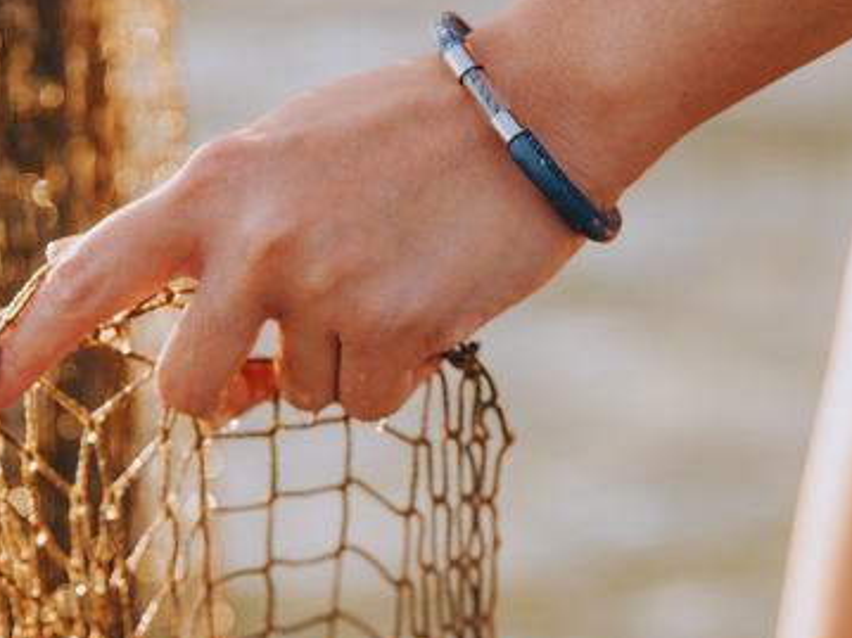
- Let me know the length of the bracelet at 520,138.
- My estimate is 7.0 centimetres.
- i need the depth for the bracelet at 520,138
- The bracelet at 520,138 sits about 44.3 centimetres away.
